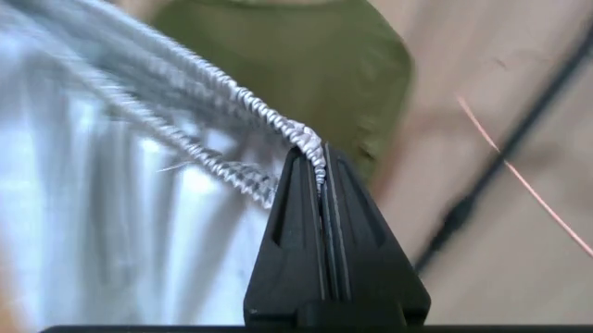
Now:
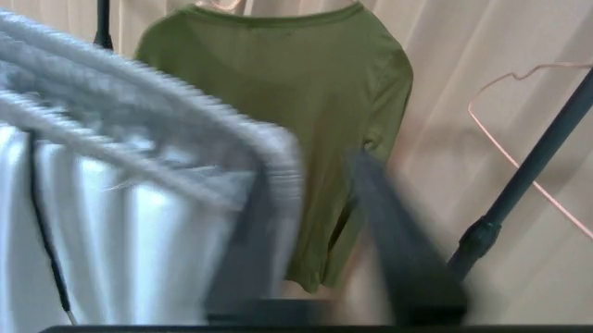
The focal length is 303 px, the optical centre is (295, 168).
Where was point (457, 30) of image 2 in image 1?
[453, 18]
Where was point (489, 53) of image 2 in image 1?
[483, 42]
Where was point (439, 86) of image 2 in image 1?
[434, 73]
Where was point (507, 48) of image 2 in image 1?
[500, 37]
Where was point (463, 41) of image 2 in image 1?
[459, 29]
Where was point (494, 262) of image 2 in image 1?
[481, 242]
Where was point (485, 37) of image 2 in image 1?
[479, 26]
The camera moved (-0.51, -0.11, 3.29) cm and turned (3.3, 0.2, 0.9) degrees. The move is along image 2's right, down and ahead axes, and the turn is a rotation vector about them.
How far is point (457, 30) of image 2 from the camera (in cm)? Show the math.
In image 1: (453, 18)
Lens distortion: small
Corrected for the turn = (453, 18) rotated by (-3.3, -0.2, -0.9) degrees = (445, 37)
Shift in x = 445 − 457 = -12 px
Pixels from centre = 445 − 295 = 150 px
Depth = (focal length × move right − pixels from centre × move ahead) ÷ shift = (303 × (-0.51) − 150 × 3.29) ÷ (-12) = (-154.53 − 493.5) ÷ (-12) = -648.03 ÷ (-12) = 54.0 cm
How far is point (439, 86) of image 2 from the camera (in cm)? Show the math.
In image 1: (434, 73)
Lens distortion: small
Corrected for the turn = (434, 73) rotated by (-3.3, -0.2, -0.9) degrees = (429, 90)
Shift in x = 429 − 439 = -10 px
Pixels from centre = 429 − 295 = 134 px
Depth = (focal length × move right − pixels from centre × move ahead) ÷ shift = (303 × (-0.51) − 134 × 3.29) ÷ (-10) = (-154.53 − 440.86) ÷ (-10) = -595.39 ÷ (-10) = 59.5 cm
